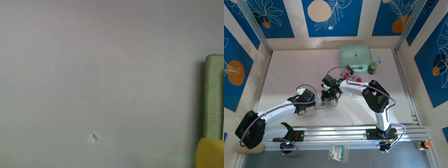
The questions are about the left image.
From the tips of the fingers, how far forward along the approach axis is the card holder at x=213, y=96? ~1.3 in
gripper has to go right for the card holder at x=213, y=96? Yes
